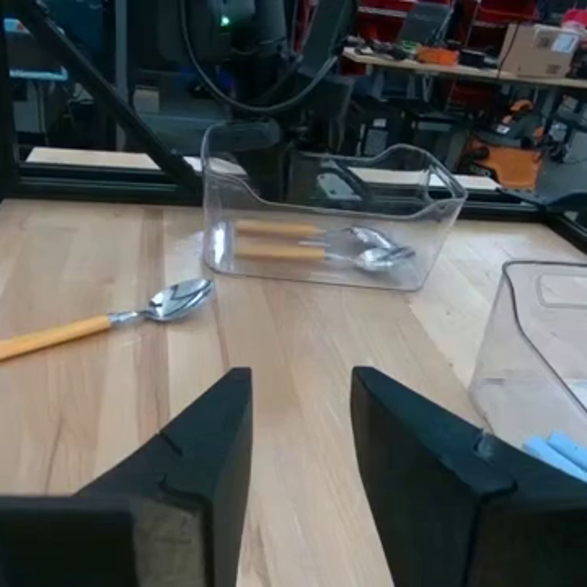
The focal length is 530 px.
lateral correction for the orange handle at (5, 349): left
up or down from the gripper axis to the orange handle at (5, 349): down
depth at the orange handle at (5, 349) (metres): 0.380
